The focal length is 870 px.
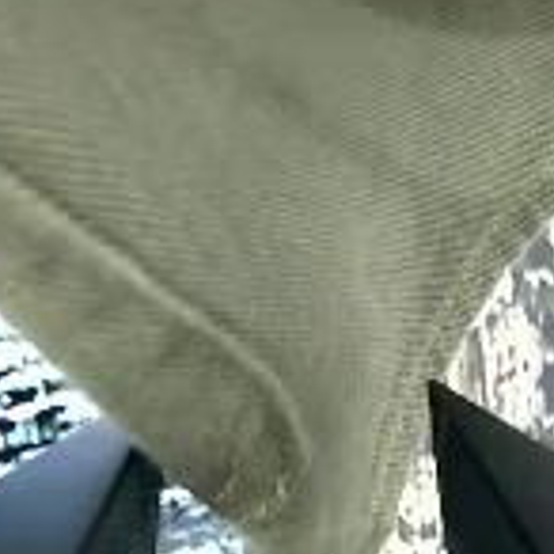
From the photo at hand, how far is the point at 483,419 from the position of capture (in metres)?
0.148

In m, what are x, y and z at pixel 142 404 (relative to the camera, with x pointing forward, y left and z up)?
(0.131, 0.020, -0.019)

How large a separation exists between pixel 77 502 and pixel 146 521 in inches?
1.42

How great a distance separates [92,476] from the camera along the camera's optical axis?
12.2cm

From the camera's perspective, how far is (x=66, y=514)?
10.9 centimetres

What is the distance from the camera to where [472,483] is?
0.454 feet

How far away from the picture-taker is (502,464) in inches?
5.10

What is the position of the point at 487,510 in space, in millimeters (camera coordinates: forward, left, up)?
(133, -31, -35)

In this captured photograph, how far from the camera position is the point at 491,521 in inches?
5.15

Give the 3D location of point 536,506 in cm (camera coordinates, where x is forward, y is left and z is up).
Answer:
(11.7, -3.4, -3.0)

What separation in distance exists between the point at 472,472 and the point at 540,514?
0.88 inches

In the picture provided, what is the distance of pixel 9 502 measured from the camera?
111mm

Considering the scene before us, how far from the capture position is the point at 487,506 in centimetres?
13.3

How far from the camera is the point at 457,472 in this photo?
5.74 inches
